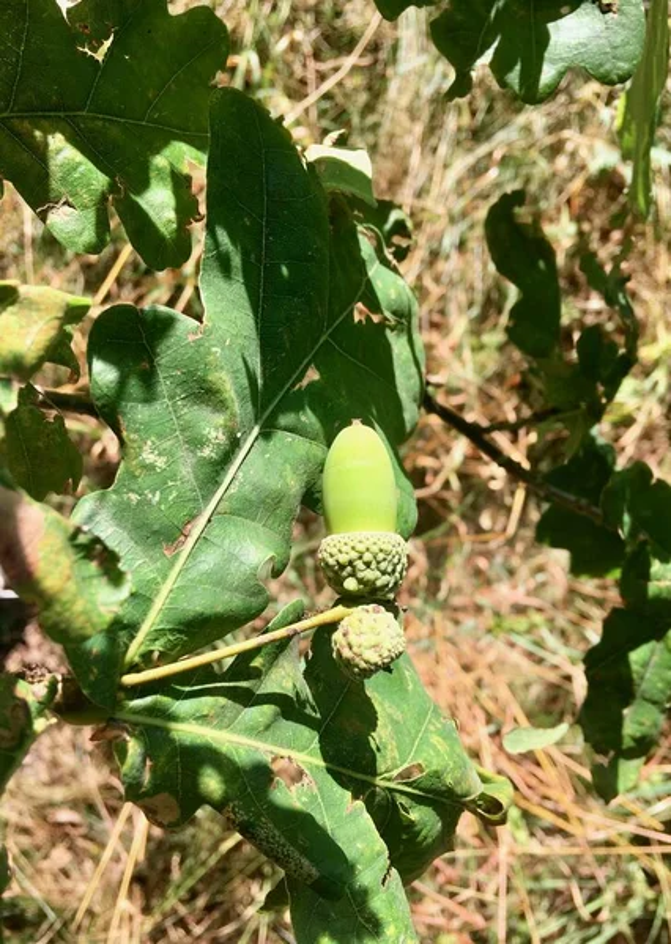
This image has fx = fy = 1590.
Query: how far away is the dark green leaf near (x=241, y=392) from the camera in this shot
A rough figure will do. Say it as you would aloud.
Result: thirty-one centimetres
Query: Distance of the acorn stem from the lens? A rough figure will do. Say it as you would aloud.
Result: twenty-nine centimetres
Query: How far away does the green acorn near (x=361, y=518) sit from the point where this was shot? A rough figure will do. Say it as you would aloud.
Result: twenty-nine centimetres
